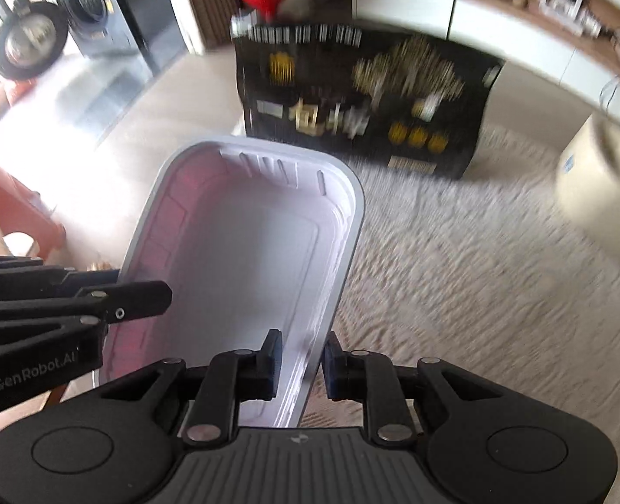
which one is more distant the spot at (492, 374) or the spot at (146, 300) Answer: It would be the spot at (492, 374).
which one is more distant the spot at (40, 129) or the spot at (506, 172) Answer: My answer is the spot at (40, 129).
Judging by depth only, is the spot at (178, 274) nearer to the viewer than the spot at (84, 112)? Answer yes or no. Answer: Yes
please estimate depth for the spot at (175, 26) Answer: Roughly 112.0 centimetres from the viewpoint.
